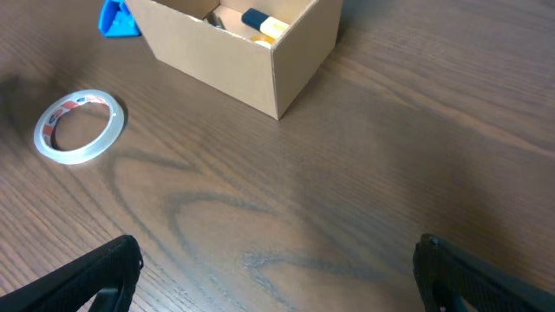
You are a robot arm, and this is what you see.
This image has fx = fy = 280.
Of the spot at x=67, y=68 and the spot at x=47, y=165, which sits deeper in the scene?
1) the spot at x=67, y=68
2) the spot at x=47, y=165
1
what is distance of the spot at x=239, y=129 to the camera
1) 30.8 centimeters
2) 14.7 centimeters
1
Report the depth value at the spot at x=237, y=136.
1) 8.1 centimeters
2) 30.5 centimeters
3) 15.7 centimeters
2
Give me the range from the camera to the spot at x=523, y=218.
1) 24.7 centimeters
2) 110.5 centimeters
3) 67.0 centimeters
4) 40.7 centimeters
1
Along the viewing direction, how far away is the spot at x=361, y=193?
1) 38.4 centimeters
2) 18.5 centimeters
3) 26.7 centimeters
3
